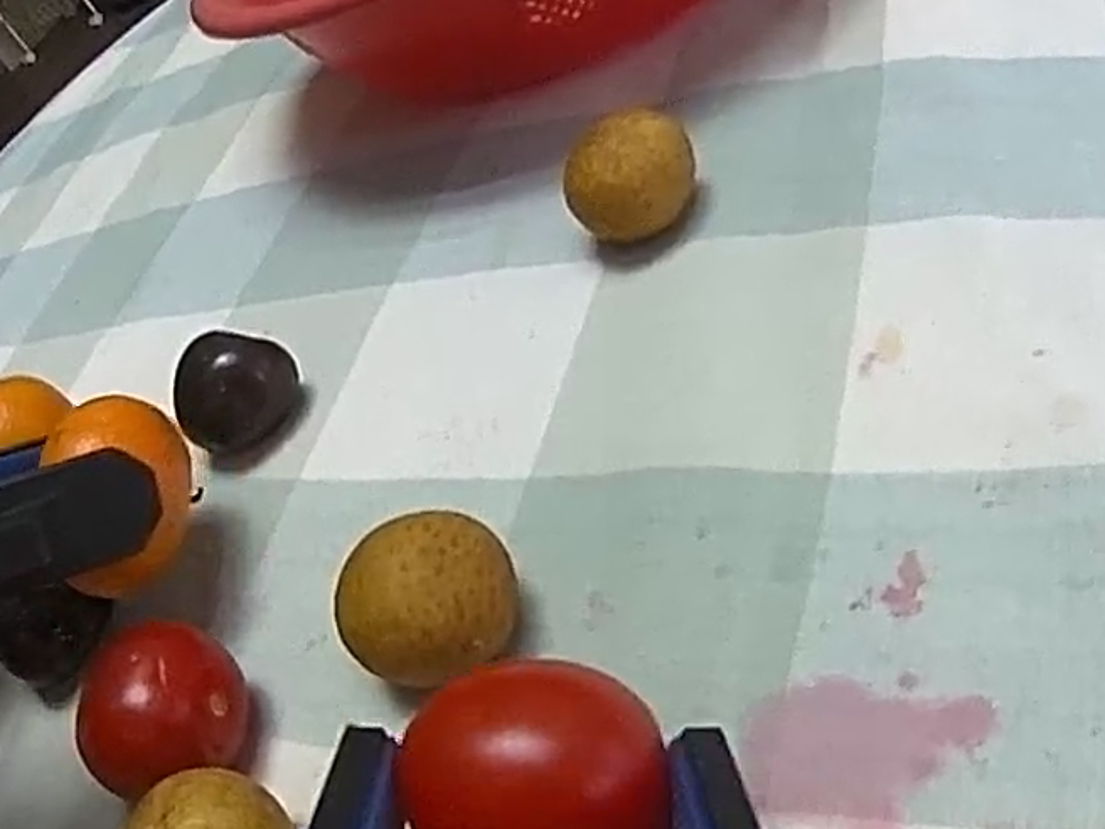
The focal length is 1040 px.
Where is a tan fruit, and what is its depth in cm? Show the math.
Location: (427, 597)
Edges: (337, 639), (511, 559)
Size in the image = √((511 − 337)² + (639 − 559)²) = 192 px
Actual size ≈ 2.9 cm
Depth = focal length × actual size / size in the image = 1040 × 2.9 / 192 = 15.7 cm
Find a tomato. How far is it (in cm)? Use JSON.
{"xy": [531, 787], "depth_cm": 10.9}
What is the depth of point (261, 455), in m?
0.22
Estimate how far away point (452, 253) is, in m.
0.23
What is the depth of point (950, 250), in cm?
17.0
